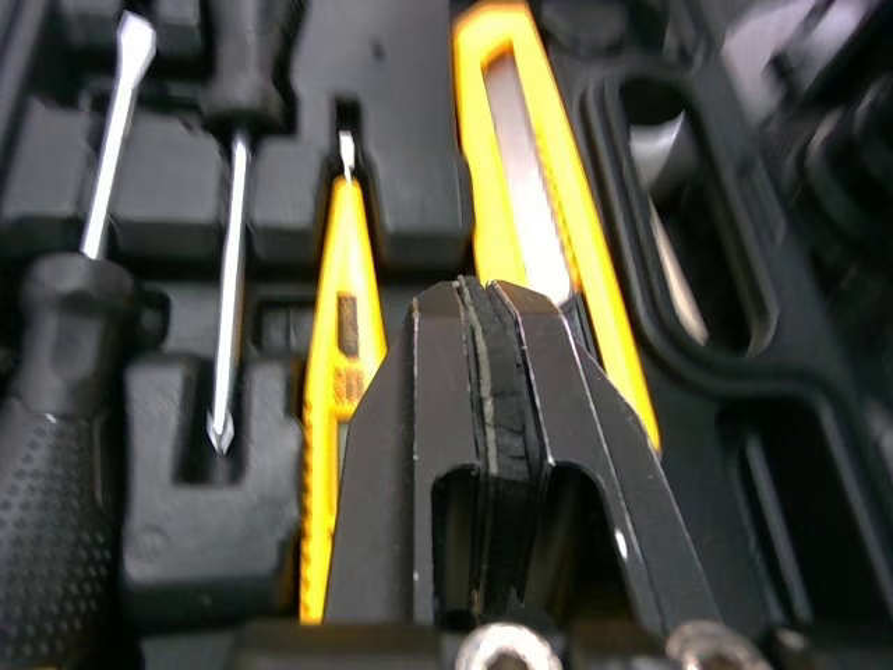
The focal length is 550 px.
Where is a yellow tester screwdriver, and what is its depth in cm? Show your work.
Location: (540, 243)
Edges: (475, 254), (599, 218)
Size in pixels = √((599 - 475)² + (254 - 218)²) = 129 px
Actual size ≈ 3.2 cm
Depth = focal length × actual size / size in pixels = 550 × 3.2 / 129 = 13.6 cm
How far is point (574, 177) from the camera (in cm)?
13.6
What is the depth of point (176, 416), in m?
0.10
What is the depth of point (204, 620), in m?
0.09
